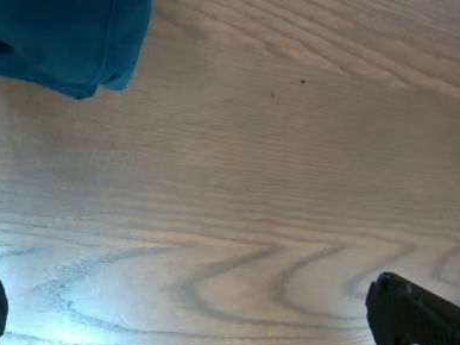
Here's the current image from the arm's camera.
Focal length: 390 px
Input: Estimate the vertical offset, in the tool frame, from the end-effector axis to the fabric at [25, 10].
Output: Shift 53 mm up.
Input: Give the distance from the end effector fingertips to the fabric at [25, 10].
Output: 175 mm, roughly.
